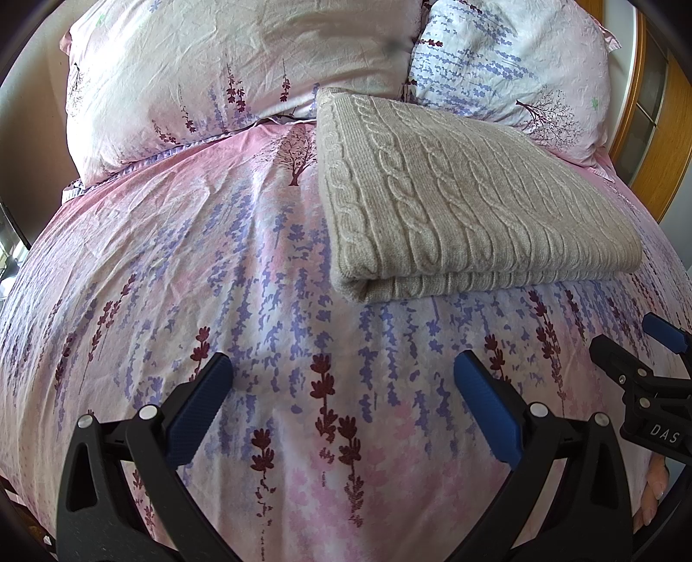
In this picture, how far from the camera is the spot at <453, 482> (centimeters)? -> Estimated at 7.6 centimeters.
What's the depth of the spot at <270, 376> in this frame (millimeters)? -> 104 millimeters.
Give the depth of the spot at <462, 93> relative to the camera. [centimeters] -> I'd estimate 24.7 centimeters.
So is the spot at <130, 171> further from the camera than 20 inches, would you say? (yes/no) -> no
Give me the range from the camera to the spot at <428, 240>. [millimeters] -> Somewhere near 107 millimeters.
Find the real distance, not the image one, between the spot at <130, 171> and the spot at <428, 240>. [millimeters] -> roughly 394 millimeters
